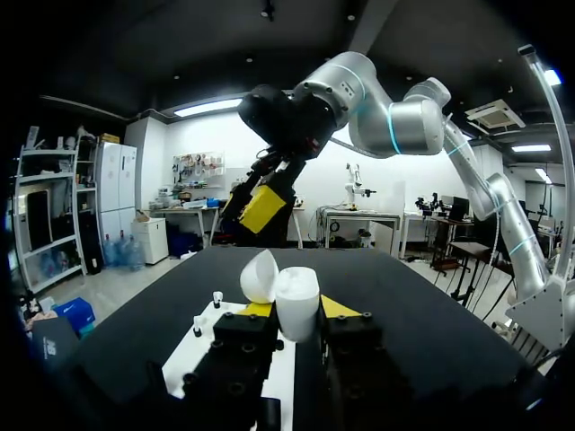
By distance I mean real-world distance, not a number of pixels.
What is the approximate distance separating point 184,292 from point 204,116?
12.146 ft

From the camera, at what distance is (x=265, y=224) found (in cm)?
16.1

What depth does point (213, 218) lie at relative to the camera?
280.0 cm

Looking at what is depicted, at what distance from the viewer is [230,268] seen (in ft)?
1.584

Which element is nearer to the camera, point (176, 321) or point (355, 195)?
point (176, 321)

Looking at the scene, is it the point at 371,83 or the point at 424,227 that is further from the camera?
the point at 424,227

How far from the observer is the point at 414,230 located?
309.0 cm

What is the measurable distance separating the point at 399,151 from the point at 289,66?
309.1 centimetres

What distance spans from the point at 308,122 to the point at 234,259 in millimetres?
470

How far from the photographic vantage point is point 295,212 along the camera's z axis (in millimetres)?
2762

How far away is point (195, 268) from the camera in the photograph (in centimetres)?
45.9

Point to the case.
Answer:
(297,304)

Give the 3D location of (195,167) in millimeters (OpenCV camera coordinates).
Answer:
(-1905, -1063, 2933)

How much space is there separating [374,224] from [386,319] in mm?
3057

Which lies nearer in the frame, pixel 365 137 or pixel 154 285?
pixel 365 137

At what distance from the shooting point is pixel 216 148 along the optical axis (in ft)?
9.552

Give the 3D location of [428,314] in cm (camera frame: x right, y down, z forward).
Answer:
(24.1, 16.8, 27.1)

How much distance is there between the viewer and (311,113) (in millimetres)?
198
